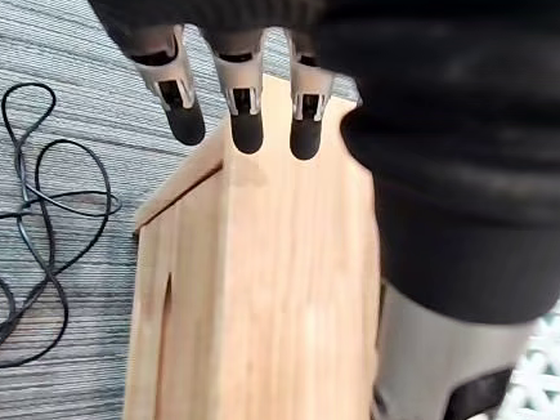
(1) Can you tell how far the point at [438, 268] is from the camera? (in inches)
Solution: 2.3 inches
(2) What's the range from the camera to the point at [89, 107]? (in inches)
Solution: 22.6 inches
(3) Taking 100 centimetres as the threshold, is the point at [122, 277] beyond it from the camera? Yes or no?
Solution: no
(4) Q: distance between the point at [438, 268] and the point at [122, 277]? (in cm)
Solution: 56.7 centimetres
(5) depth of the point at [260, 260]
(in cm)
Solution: 19.6 centimetres
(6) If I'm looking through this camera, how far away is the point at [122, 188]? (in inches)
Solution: 22.7 inches
